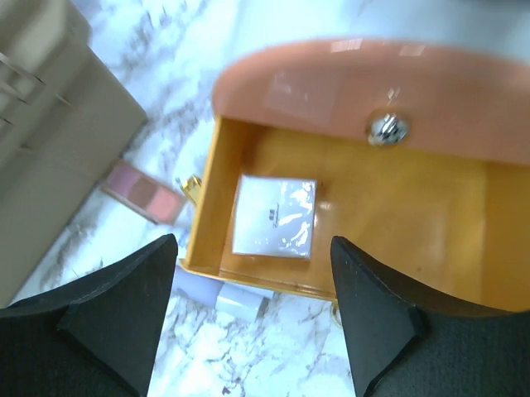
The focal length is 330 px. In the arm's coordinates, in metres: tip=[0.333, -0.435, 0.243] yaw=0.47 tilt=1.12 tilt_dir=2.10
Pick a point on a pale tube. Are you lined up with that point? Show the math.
Pale tube: pixel (241, 296)
Going straight down, the gripper lands at: (269, 256)
Error right in the image ~ -0.042 m
Error up in the image ~ -0.031 m
Image right, in the arm's axes = (cos(yaw), sin(yaw)) = (cos(0.47), sin(0.47)) = (0.892, 0.453)
Image up, in the arm's axes = (-sin(yaw), cos(yaw)) = (-0.453, 0.892)
Move = error right * image right + error up * image up = -0.042 * (0.892, 0.453) + (-0.031) * (-0.453, 0.892) = (-0.023, -0.047) m
New position = tip + move = (0.333, -0.435) + (-0.023, -0.047) = (0.310, -0.482) m
Length of the move = sqrt((-0.023)**2 + (-0.047)**2) = 0.052 m
Lined up (within 0.02 m)? 0.052 >= 0.02, so no
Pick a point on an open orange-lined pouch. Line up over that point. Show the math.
Open orange-lined pouch: pixel (431, 208)
Going straight down, the gripper lands at: (269, 256)
Error right in the image ~ 0.128 m
Error up in the image ~ 0.043 m
Image right, in the arm's axes = (cos(yaw), sin(yaw)) = (cos(0.47), sin(0.47)) = (0.892, 0.453)
Image up, in the arm's axes = (-sin(yaw), cos(yaw)) = (-0.453, 0.892)
Move = error right * image right + error up * image up = 0.128 * (0.892, 0.453) + 0.043 * (-0.453, 0.892) = (0.095, 0.096) m
New position = tip + move = (0.333, -0.435) + (0.095, 0.096) = (0.428, -0.339) m
Length of the move = sqrt(0.095**2 + 0.096**2) = 0.135 m
Lined up to begin with (within 0.02 m)? 0.135 >= 0.02, so no
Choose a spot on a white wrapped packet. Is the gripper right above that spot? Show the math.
White wrapped packet: pixel (275, 217)
Going straight down, the gripper lands at: (269, 256)
Error right in the image ~ 0.004 m
Error up in the image ~ 0.027 m
Image right, in the arm's axes = (cos(yaw), sin(yaw)) = (cos(0.47), sin(0.47)) = (0.892, 0.453)
Image up, in the arm's axes = (-sin(yaw), cos(yaw)) = (-0.453, 0.892)
Move = error right * image right + error up * image up = 0.004 * (0.892, 0.453) + 0.027 * (-0.453, 0.892) = (-0.009, 0.026) m
New position = tip + move = (0.333, -0.435) + (-0.009, 0.026) = (0.324, -0.409) m
Length of the move = sqrt((-0.009)**2 + 0.026**2) = 0.028 m
Lined up (within 0.02 m)? 0.028 >= 0.02, so no
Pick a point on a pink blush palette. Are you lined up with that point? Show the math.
Pink blush palette: pixel (145, 193)
Going straight down, the gripper lands at: (269, 256)
Error right in the image ~ -0.168 m
Error up in the image ~ 0.089 m
Image right, in the arm's axes = (cos(yaw), sin(yaw)) = (cos(0.47), sin(0.47)) = (0.892, 0.453)
Image up, in the arm's axes = (-sin(yaw), cos(yaw)) = (-0.453, 0.892)
Move = error right * image right + error up * image up = -0.168 * (0.892, 0.453) + 0.089 * (-0.453, 0.892) = (-0.190, 0.003) m
New position = tip + move = (0.333, -0.435) + (-0.190, 0.003) = (0.143, -0.432) m
Length of the move = sqrt((-0.190)**2 + 0.003**2) = 0.190 m
Lined up (within 0.02 m)? 0.190 >= 0.02, so no
